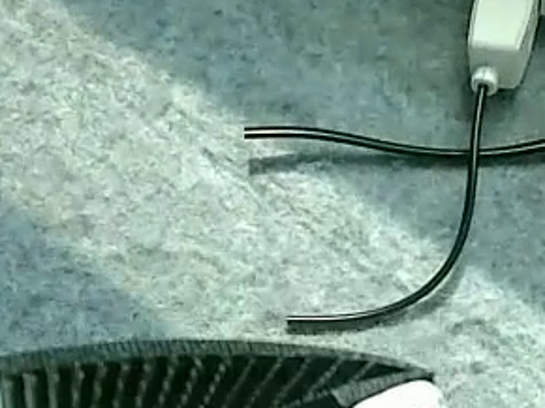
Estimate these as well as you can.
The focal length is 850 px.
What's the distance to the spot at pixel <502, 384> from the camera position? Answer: 277 mm.
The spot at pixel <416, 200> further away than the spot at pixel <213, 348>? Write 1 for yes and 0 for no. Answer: 1
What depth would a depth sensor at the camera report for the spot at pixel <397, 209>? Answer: 299 mm.
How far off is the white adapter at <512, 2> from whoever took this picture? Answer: 290 mm.
